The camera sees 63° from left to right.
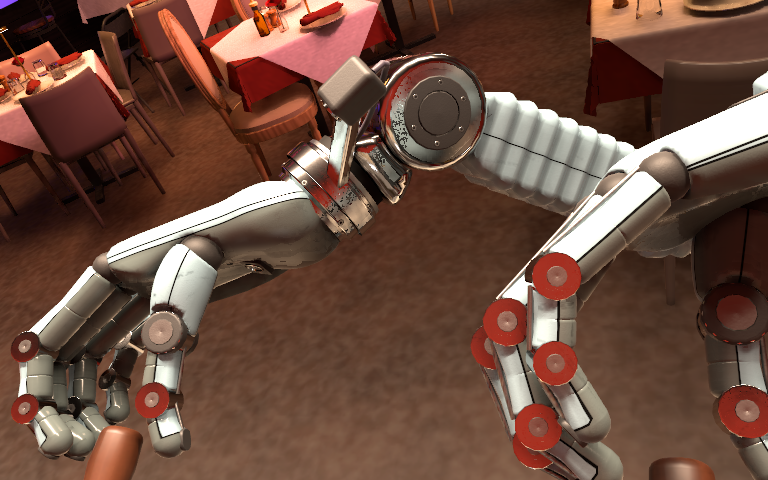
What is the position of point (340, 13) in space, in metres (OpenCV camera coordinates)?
(-0.209, -1.090, 2.993)

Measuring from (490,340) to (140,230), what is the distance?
3570 mm

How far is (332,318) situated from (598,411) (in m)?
2.254

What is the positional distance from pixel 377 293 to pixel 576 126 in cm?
209.1

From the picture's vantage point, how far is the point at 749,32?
5.846ft

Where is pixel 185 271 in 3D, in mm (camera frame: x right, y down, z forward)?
(-105, 17, 330)

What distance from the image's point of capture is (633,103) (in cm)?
304.3

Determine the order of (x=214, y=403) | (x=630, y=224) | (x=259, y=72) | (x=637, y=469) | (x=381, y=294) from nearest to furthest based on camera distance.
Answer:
(x=630, y=224) → (x=637, y=469) → (x=214, y=403) → (x=381, y=294) → (x=259, y=72)

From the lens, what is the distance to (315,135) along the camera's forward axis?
123.95 inches

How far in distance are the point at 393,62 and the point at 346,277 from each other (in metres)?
2.256

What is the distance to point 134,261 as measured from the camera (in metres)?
0.341

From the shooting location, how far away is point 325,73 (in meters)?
3.024

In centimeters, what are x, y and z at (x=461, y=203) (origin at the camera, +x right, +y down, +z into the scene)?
(34.7, -16.4, 278.6)

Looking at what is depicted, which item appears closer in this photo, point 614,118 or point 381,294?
point 381,294

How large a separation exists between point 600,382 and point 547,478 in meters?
0.349

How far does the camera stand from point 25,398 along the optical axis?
328 millimetres

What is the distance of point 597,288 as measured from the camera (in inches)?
84.05

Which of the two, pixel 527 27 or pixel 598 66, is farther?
pixel 527 27

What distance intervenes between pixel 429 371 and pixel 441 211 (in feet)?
3.029

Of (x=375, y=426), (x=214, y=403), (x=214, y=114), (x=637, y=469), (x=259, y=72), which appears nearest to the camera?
(x=637, y=469)

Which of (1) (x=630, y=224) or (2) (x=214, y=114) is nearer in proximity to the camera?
(1) (x=630, y=224)

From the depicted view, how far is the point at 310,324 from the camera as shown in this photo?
7.951ft

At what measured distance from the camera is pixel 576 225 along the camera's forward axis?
19.9cm
